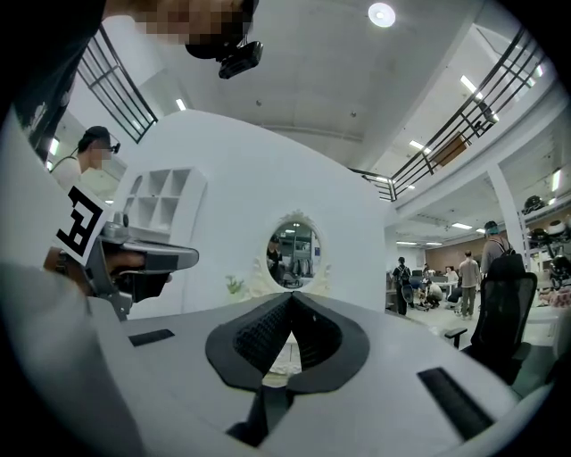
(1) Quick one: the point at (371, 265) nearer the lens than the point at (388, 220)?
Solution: yes
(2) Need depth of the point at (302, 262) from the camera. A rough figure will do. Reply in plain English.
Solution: Roughly 108 centimetres from the viewpoint.
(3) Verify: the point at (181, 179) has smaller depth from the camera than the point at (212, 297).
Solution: no
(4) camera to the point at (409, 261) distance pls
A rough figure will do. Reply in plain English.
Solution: About 413 centimetres.
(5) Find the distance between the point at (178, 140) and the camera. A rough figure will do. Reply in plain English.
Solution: Approximately 137 centimetres.
